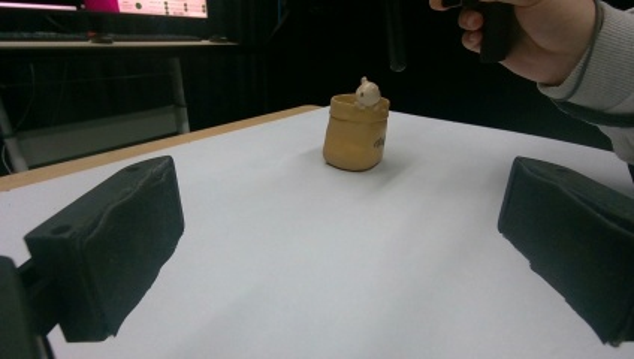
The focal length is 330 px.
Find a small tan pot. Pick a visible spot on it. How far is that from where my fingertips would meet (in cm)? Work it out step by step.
Where the fingertips would meet: at (346, 185), depth: about 11.2 cm
Small tan pot: at (356, 132), depth: about 37.3 cm
Forward = object depth - fingertip depth = 37.3 - 11.2 = 26.1 cm
Right of the fingertips: about 3.5 cm
Down from the fingertips: about -5.6 cm
Distance = sqrt(forward^2 + right^2 + down^2) = sqrt(26.1^2 + 3.5^2 + (-5.6)^2) = 26.9 cm
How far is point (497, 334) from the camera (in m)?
0.183
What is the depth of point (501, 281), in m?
0.223
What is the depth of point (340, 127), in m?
0.376
